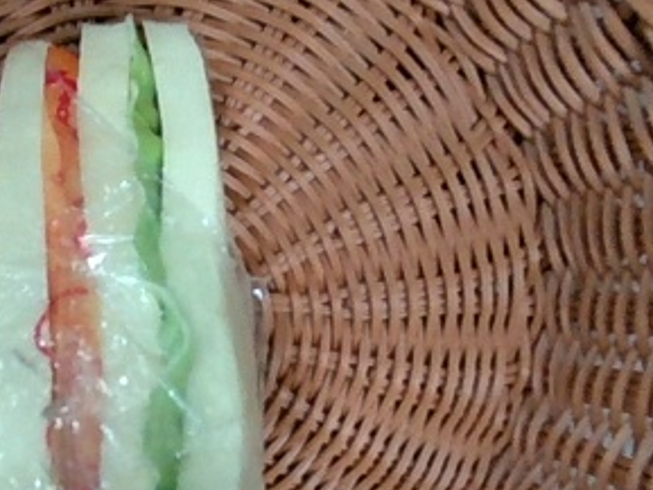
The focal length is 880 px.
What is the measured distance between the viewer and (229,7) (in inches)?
8.96

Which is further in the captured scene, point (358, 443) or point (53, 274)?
point (358, 443)

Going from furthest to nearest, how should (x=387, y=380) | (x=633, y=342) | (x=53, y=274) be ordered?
(x=387, y=380), (x=633, y=342), (x=53, y=274)

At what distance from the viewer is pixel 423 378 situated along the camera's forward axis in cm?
24.6

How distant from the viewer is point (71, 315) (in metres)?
0.159

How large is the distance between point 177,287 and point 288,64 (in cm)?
8.4

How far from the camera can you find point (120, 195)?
0.177m

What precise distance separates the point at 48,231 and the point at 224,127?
2.89 inches

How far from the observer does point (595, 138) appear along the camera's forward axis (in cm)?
21.9

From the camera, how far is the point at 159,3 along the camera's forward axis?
22.7cm

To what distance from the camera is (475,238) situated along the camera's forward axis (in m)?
0.241

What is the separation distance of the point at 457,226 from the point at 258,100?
0.062m

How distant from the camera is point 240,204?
0.234 metres

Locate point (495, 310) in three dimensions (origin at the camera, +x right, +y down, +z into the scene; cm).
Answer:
(4.4, 1.8, 24.6)

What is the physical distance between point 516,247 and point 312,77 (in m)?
0.070

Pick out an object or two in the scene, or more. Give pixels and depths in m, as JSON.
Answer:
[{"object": "basket", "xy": [529, 220], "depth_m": 0.243}, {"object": "sandwich", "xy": [116, 443], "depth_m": 0.147}]

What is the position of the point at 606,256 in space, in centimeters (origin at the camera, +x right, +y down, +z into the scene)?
(6.7, 0.3, 22.9)
